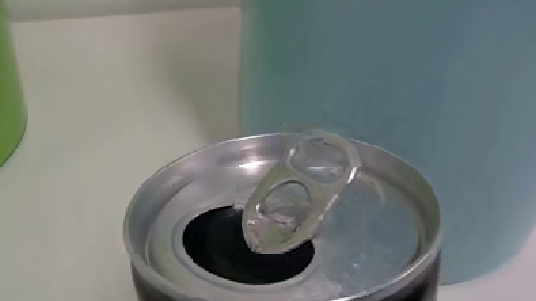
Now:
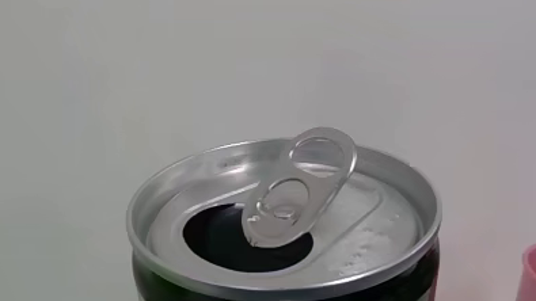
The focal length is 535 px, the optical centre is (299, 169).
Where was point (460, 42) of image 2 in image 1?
out of view
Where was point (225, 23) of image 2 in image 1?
out of view
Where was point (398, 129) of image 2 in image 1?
out of view
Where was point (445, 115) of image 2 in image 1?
out of view
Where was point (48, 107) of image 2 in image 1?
out of view
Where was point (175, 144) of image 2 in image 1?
out of view
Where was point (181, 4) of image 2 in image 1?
out of view
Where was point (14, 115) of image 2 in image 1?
out of view
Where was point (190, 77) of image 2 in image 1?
out of view
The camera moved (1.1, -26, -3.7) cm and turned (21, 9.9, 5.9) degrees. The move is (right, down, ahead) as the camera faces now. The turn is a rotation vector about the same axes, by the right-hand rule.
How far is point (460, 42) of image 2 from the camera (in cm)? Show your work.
In image 1: out of view, so can't triangulate
Depth by eye: about 49.6 cm
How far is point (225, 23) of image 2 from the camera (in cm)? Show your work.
In image 1: out of view, so can't triangulate
Depth by eye: about 35.9 cm
